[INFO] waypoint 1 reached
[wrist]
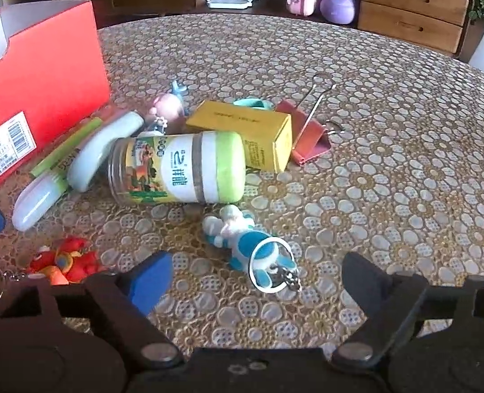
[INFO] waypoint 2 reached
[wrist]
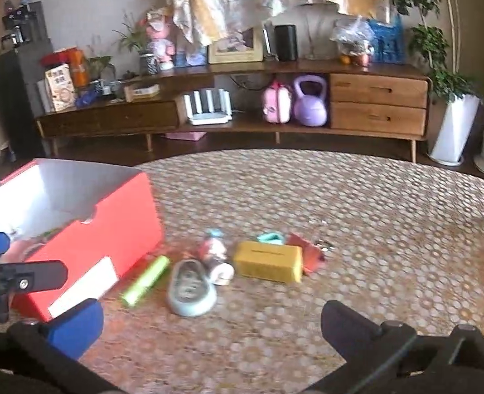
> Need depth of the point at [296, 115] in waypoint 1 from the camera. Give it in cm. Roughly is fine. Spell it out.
twenty-four centimetres
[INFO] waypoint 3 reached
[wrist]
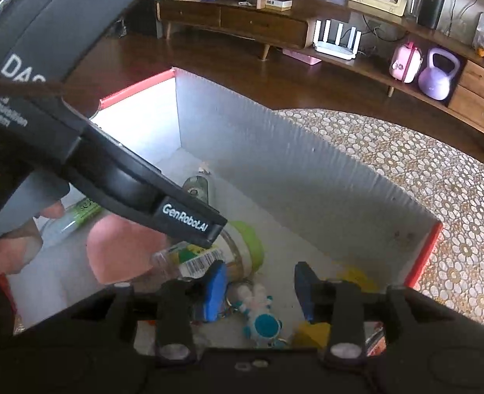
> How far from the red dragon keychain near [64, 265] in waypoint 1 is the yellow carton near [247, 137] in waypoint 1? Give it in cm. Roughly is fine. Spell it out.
fourteen centimetres
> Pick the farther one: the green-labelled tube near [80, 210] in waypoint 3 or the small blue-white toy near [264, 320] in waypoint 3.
the green-labelled tube
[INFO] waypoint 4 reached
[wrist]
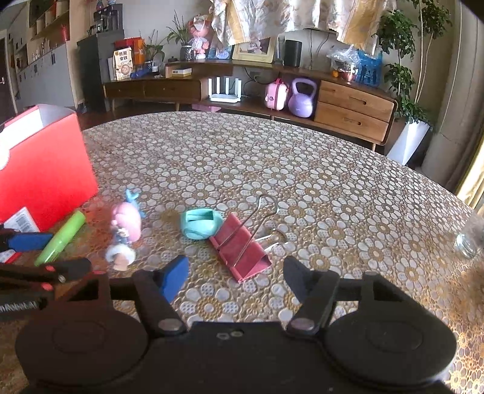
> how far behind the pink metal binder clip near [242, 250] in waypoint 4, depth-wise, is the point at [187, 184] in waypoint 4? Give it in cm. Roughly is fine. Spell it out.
nine centimetres
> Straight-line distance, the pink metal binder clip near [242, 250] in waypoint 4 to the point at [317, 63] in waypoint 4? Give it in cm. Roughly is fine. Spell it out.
one hundred seventy-three centimetres
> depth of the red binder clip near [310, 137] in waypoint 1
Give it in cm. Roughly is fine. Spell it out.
twenty-three centimetres
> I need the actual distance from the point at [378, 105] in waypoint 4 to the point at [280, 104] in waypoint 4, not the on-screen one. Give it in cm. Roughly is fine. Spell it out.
sixty-six centimetres
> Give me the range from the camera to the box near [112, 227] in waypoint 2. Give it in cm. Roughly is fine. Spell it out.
thirty-seven centimetres
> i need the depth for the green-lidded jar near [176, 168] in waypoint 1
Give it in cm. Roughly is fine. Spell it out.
nineteen centimetres
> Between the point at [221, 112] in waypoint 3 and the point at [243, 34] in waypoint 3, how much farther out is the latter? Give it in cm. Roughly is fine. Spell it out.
one hundred thirty-two centimetres
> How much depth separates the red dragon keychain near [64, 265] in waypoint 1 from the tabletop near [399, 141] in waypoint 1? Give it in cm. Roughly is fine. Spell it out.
ten centimetres
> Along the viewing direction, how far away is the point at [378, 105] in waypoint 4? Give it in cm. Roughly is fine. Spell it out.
one hundred nine centimetres
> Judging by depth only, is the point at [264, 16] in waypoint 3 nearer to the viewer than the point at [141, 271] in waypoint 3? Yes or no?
no
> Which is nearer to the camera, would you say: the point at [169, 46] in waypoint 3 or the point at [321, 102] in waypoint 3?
the point at [321, 102] in waypoint 3
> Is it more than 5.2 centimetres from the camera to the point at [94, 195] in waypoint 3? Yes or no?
yes
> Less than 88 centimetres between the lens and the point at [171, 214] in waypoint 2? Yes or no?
yes
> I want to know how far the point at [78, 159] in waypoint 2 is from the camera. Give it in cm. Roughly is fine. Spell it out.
two hundred fourteen centimetres
